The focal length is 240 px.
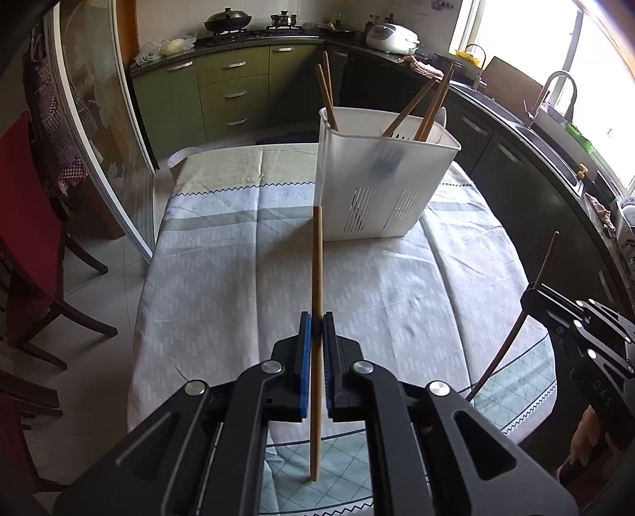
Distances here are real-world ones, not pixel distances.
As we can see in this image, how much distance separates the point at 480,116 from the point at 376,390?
39.63 inches

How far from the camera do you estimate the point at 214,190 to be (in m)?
0.349

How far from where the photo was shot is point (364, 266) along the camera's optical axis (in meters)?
0.297

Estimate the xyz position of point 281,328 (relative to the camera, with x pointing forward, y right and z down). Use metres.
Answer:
(0.248, -0.035, 0.071)

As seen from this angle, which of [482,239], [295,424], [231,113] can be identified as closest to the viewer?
[295,424]

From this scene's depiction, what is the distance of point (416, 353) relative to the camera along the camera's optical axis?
0.243 m

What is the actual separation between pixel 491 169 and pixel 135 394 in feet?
3.691

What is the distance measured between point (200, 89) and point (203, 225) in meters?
1.390

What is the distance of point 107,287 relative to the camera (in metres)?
0.921

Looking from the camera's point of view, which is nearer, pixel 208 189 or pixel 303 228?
pixel 303 228

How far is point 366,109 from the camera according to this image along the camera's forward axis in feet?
0.707

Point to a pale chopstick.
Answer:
(316, 262)

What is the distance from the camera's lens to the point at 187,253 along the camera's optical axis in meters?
0.285

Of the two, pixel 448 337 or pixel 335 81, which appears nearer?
pixel 448 337

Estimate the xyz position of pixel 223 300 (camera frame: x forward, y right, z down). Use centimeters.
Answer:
(25.8, -10.2, 4.5)

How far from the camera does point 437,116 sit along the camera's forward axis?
0.211 m

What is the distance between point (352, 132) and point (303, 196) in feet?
0.463

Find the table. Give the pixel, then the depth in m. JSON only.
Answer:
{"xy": [222, 278], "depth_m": 0.272}

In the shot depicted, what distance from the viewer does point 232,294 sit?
0.860 feet
